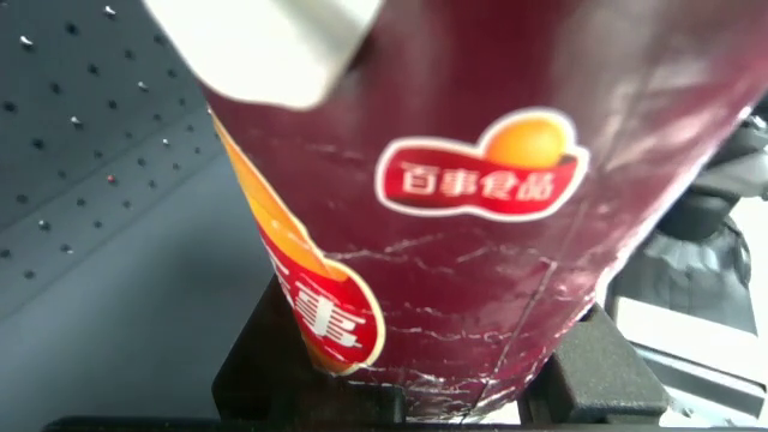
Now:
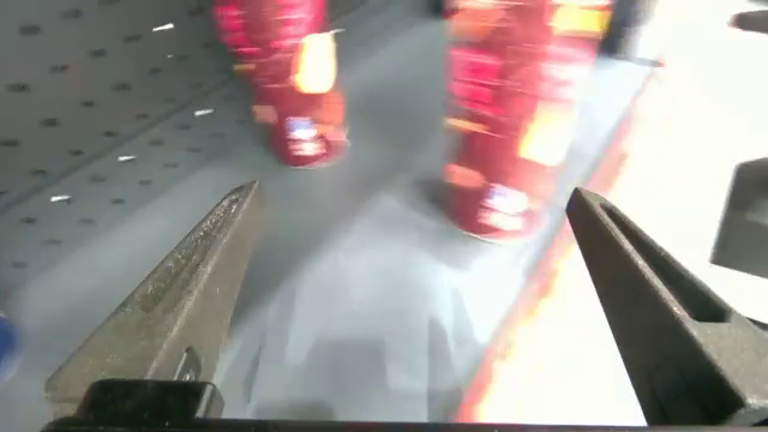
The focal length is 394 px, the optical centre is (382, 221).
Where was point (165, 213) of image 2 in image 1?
[64, 313]
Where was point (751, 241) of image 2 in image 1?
[650, 275]
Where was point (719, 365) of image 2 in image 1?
on the gripper
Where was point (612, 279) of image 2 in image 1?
on the gripper
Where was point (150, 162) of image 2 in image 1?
[39, 251]
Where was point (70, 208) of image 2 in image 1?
out of view
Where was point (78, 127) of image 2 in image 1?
out of view
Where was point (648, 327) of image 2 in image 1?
on the gripper
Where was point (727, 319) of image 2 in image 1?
on the gripper
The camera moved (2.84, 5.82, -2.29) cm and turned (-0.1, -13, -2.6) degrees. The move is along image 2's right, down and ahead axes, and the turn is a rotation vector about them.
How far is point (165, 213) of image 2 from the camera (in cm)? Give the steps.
Match in image 1: (64, 313)
Lens distortion: small
Corrected for the turn = (64, 313) rotated by (0.1, 13, 2.6) degrees = (188, 289)
Parallax in y = 289 - 213 = 76 px
Pixels from centre = 289 - 221 = 68 px
Depth = (focal length * move down - pixels from centre * move ahead) / parallax = (394 * 5.82 - 68 * (-2.29)) / 76 = (2293.08 - (-155.72)) / 76 = 2448.8 / 76 = 32.2 cm
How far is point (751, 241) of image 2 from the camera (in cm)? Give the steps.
Match in image 1: (650, 275)
Lens distortion: small
Corrected for the turn = (650, 275) rotated by (0.1, 13, 2.6) degrees = (804, 303)
Parallax in y = 303 - 241 = 62 px
Pixels from centre = 303 - 221 = 82 px
Depth = (focal length * move down - pixels from centre * move ahead) / parallax = (394 * 5.82 - 82 * (-2.29)) / 62 = (2293.08 - (-187.78)) / 62 = 2480.86 / 62 = 40.0 cm
